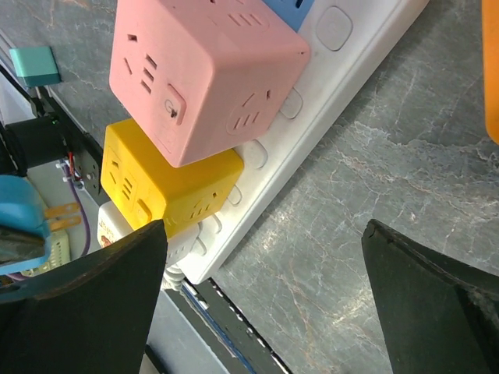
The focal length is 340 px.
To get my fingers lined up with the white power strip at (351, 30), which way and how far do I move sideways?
3.5 cm right
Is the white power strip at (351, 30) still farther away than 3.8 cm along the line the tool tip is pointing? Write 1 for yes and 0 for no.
1
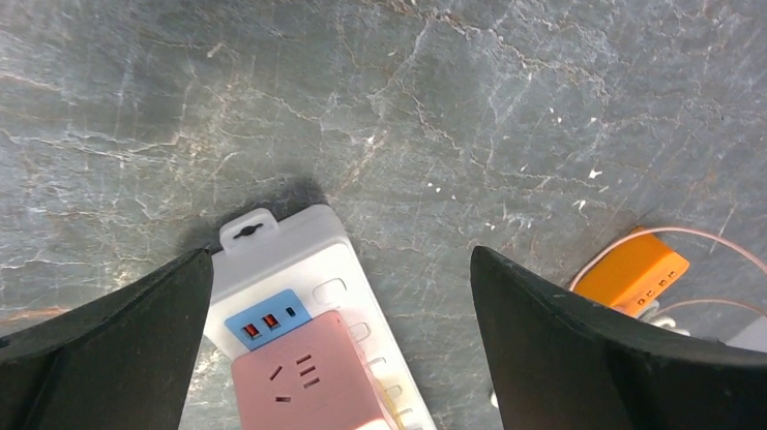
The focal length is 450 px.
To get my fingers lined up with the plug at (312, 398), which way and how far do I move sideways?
1.3 cm left
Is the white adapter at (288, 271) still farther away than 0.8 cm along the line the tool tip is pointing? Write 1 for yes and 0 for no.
1
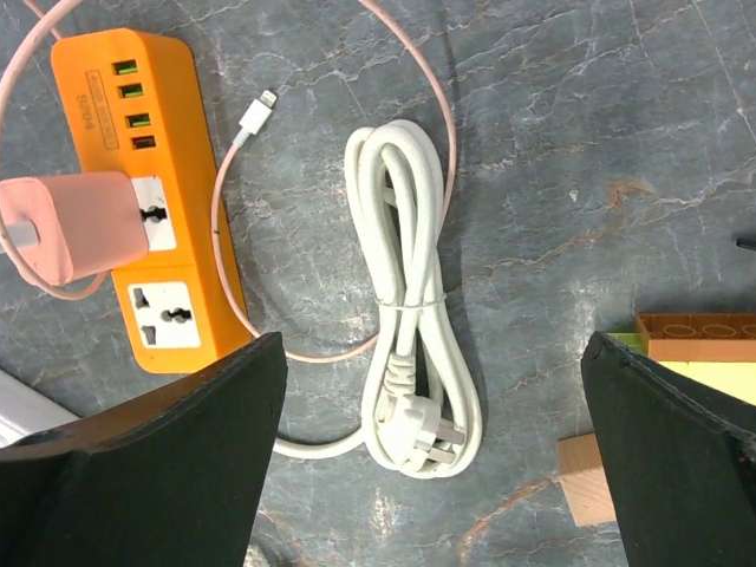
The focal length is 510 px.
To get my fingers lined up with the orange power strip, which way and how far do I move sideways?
13.3 cm left
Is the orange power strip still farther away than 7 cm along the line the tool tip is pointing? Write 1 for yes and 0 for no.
1
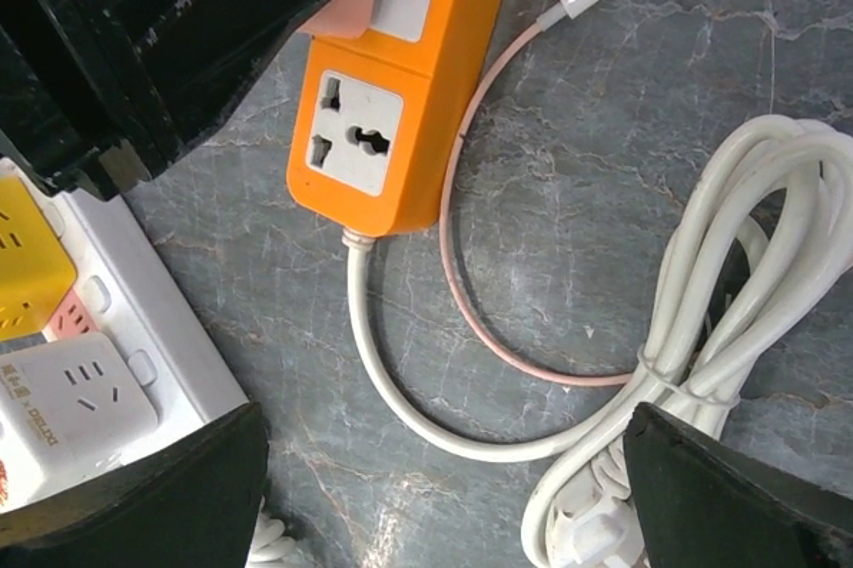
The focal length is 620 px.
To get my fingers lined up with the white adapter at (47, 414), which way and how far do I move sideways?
16.6 cm left
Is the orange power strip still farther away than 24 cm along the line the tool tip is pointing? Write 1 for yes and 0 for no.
0
